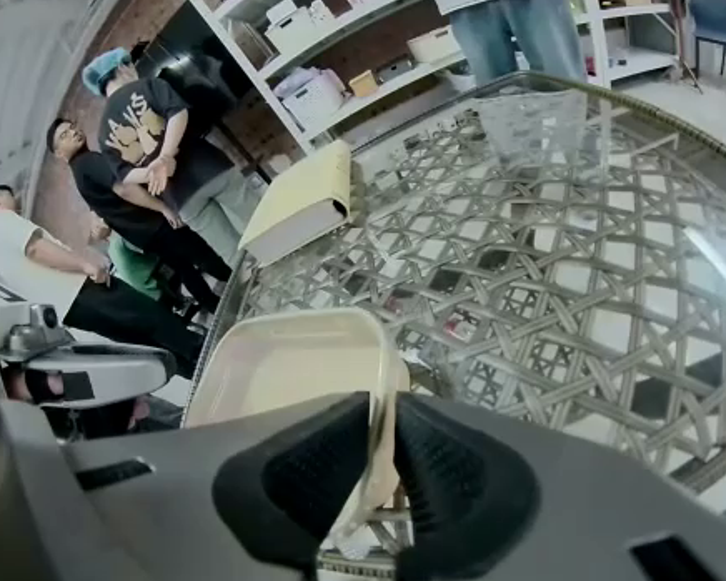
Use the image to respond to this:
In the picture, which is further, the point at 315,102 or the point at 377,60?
the point at 377,60

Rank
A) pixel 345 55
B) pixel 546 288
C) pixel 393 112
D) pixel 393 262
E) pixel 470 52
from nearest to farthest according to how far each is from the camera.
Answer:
pixel 546 288
pixel 393 262
pixel 470 52
pixel 345 55
pixel 393 112

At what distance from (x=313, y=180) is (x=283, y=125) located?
188.8 centimetres

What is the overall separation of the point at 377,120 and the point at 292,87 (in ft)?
2.68

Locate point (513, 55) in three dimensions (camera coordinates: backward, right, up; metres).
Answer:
(-0.518, 0.470, 0.743)

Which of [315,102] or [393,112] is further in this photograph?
[393,112]

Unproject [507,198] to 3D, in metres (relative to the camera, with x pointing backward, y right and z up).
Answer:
(-0.199, 0.132, 0.083)

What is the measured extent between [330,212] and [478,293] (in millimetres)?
199

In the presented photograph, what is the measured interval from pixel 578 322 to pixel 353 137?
2055 millimetres

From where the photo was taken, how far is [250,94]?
121.8cm

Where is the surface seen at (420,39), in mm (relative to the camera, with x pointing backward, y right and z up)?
(-886, 267, 1255)

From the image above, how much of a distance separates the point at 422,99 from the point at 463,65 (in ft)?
1.65

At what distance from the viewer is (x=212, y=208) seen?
3.553ft

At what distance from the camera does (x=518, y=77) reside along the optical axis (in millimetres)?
308

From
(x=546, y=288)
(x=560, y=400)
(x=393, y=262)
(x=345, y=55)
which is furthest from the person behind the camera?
(x=345, y=55)

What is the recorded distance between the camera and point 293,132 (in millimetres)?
1237

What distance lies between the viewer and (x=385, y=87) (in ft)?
3.54

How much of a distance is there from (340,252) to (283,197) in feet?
0.47

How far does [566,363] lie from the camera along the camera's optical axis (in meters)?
0.11

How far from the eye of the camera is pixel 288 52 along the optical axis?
92.1cm

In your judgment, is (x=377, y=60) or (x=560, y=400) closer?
(x=560, y=400)

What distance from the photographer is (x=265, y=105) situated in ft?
5.19

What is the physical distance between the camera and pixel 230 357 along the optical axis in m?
0.18
